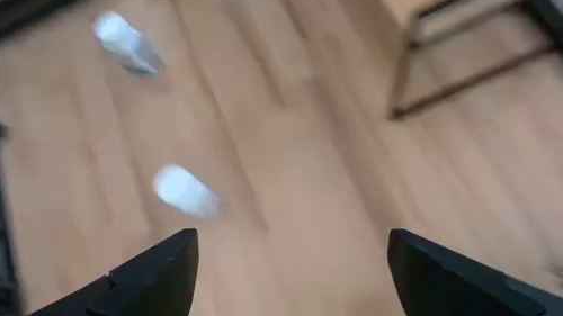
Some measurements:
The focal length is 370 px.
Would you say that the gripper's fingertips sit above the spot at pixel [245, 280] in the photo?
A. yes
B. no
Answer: A
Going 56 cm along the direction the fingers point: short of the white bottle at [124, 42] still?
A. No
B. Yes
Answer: A
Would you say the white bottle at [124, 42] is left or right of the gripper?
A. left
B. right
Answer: A
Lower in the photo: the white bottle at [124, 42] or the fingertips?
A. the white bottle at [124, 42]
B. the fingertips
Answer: B
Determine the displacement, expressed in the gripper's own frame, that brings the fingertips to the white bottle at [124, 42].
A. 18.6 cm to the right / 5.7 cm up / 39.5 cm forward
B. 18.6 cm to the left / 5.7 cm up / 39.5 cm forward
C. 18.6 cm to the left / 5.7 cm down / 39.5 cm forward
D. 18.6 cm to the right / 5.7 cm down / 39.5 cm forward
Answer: B
